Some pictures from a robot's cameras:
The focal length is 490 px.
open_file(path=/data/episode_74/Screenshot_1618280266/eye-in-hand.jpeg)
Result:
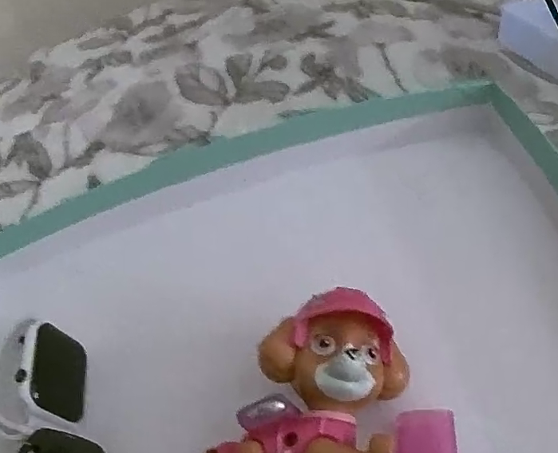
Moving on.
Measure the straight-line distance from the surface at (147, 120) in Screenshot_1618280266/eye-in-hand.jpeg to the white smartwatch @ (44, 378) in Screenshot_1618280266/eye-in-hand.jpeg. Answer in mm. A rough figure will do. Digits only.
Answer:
184
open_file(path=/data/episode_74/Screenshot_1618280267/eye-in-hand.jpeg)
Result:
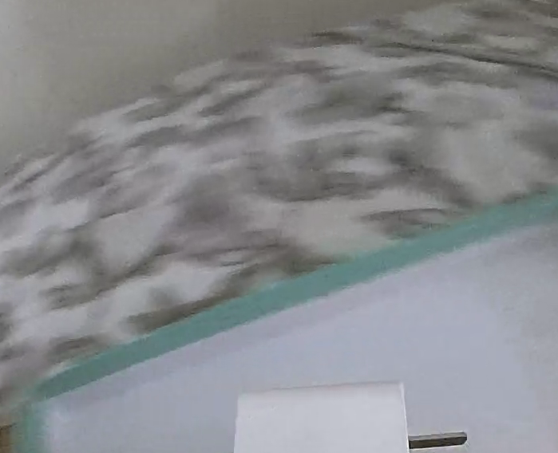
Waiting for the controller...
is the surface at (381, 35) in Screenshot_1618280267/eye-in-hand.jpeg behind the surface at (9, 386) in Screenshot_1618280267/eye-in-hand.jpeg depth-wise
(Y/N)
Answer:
Y
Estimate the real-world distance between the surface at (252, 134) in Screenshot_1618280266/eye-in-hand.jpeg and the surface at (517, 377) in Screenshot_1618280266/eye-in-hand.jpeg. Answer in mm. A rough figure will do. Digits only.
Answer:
154
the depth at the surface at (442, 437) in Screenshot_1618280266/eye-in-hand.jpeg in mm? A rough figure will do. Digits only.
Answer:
140
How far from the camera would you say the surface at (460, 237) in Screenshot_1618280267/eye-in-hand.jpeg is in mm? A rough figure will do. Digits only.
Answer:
196
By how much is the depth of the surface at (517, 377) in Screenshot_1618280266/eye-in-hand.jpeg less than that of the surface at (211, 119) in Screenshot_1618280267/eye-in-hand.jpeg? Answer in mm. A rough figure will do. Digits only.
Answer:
214
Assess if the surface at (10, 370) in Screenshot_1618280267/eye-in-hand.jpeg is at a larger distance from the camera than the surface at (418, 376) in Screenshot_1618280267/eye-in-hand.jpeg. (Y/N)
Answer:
Y
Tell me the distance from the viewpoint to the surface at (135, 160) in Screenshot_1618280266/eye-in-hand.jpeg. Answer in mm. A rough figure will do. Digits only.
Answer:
283
